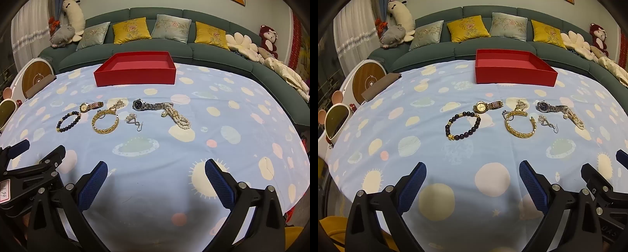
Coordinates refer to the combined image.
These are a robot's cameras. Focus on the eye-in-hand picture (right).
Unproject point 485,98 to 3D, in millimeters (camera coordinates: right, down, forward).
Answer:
(27, -72, 263)

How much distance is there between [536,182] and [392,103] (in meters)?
0.39

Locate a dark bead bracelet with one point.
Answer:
(462, 125)

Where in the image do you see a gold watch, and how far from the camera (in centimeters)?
(487, 106), 23.6 centimeters

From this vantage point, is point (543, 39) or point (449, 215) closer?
point (449, 215)

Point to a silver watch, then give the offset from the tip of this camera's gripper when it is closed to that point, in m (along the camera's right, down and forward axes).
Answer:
(550, 107), offset (0.166, -0.084, 0.086)

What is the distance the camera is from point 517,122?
0.21m

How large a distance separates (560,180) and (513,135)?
10.7 centimetres

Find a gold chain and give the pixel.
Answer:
(521, 105)

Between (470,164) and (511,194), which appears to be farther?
(470,164)

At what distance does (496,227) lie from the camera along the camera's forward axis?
0.10 meters

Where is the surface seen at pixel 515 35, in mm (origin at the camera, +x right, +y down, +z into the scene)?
(449, -1027, 933)

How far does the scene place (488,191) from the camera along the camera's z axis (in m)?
0.14

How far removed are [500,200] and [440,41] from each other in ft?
5.14

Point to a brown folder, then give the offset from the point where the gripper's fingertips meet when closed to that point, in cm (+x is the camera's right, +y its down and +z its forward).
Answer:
(382, 85), offset (-41.7, -24.0, 27.2)

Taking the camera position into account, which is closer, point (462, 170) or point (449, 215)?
point (449, 215)

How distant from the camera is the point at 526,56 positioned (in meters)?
0.42

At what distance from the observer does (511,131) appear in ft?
0.63

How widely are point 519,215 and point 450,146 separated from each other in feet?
0.46

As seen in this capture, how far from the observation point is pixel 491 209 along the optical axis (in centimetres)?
12.1

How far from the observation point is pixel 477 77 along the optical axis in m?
0.29

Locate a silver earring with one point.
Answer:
[546, 123]

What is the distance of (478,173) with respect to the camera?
155mm
